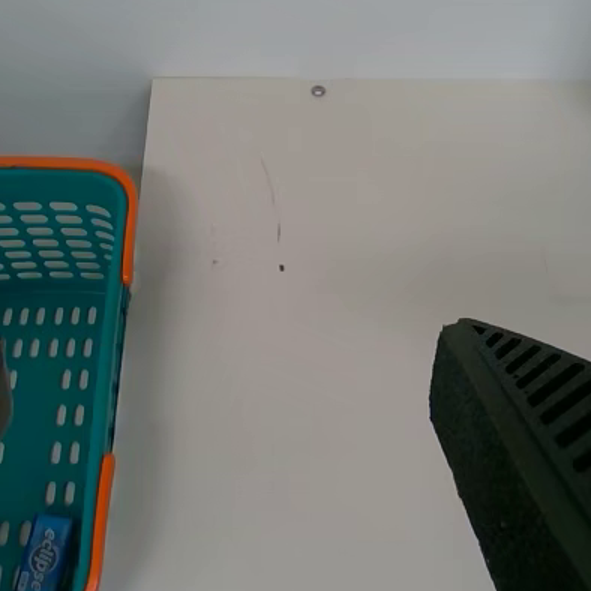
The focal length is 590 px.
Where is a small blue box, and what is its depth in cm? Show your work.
Position in the image: (45, 554)
Edge pixels: (22, 558), (63, 569)
Span in the image = sqrt((63 - 22)^2 + (569 - 558)^2) = 42 px
True span ≈ 3.8 cm
Depth = focal length * true span / span in the image = 590 * 3.8 / 42 = 53.4 cm
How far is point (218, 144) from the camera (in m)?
0.565
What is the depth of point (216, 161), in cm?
55.6
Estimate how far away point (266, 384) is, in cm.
45.4
